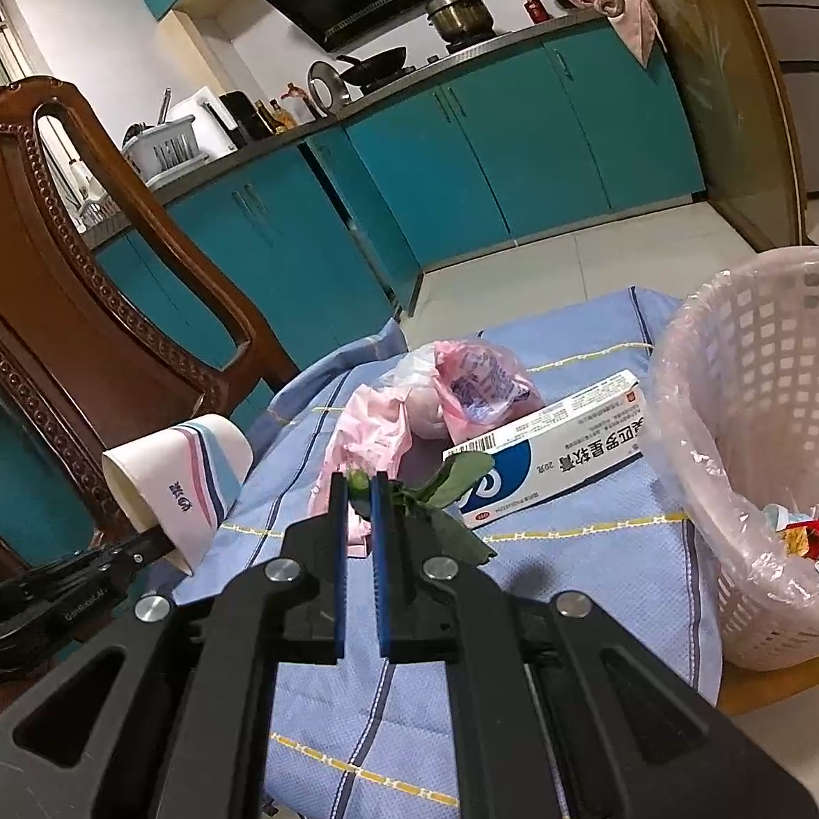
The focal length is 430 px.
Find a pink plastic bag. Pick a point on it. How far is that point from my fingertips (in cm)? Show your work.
Where the fingertips would meet: at (365, 496), depth ≈ 12.9 cm
Pink plastic bag: at (485, 388), depth ≈ 26.6 cm
Ahead = object depth - fingertip depth = 26.6 - 12.9 = 13.7 cm
Right of the fingertips ≈ 7.8 cm
Down from the fingertips ≈ -2.9 cm
Straight-line distance = √(ahead² + right² + down²) = √(13.7² + 7.8² + (-2.9)²) = 16.0 cm
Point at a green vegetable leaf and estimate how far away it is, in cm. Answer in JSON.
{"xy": [462, 471], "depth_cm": 14.2}
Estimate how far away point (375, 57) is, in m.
1.36
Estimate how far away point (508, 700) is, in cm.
4.6
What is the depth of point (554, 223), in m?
1.43
